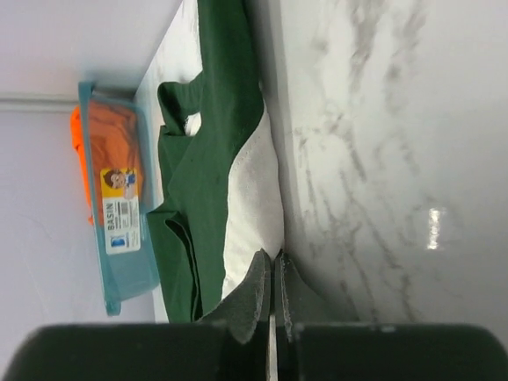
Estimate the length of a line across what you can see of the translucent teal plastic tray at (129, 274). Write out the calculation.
True size ≈ 30.3 cm
Opposite edges: (111, 99), (136, 295)
Apparent size = sqrt((136 - 111)^2 + (295 - 99)^2) = 198 px
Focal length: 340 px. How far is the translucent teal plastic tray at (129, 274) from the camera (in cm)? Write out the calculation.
Depth = focal length * true size / apparent size = 340 * 30.3 / 198 = 52.0 cm
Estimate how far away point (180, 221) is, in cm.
30.7
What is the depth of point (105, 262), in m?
0.50
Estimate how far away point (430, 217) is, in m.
0.08
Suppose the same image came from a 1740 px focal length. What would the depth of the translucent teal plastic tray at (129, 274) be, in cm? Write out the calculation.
Depth = focal length * true size / apparent size = 1740 * 30.3 / 198 = 266.3 cm
